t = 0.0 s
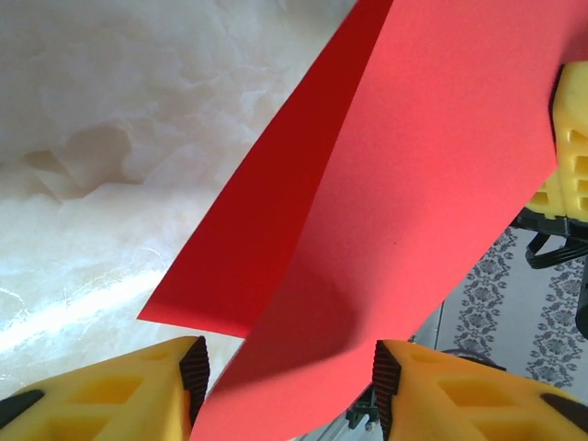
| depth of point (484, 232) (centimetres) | 12.0 |
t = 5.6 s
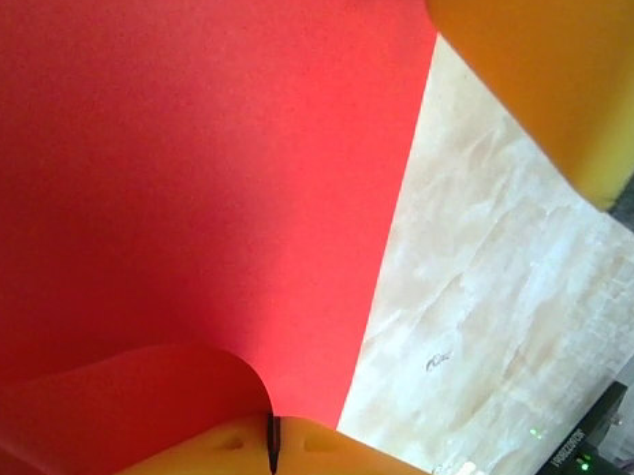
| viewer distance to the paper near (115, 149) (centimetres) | 6.5 |
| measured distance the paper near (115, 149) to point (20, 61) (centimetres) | 1.5 |
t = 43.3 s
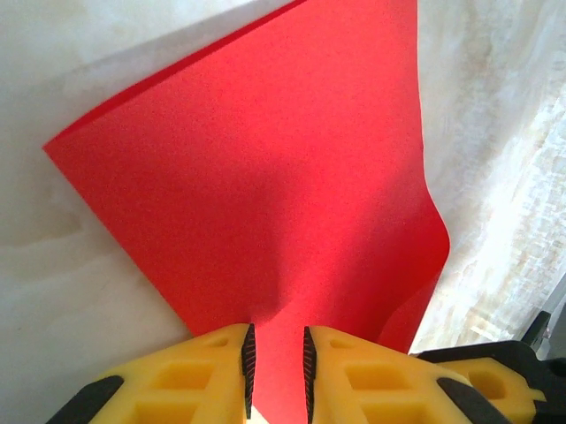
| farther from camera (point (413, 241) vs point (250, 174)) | point (413, 241) |
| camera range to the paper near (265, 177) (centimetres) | 8.3 |
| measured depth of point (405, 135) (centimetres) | 11.6 |
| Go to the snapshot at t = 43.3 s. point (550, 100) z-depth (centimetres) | 20.0 |
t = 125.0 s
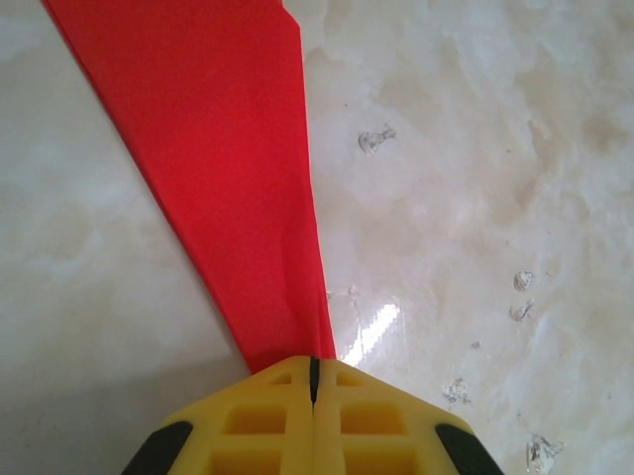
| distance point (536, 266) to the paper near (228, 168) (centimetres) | 11.1 |
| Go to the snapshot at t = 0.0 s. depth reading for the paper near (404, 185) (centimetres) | 9.1 |
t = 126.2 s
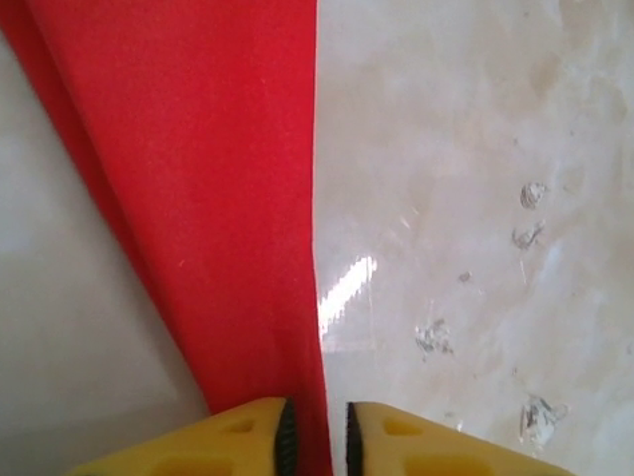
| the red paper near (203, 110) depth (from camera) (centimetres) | 8.7 |
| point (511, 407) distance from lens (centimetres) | 12.6 |
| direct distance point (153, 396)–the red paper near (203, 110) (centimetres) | 4.8 |
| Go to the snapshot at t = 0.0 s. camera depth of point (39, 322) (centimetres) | 14.2 |
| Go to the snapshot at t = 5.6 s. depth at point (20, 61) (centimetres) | 5.4 |
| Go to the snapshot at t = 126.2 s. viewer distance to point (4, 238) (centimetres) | 7.6 |
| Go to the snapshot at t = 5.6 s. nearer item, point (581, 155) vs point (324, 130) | point (581, 155) |
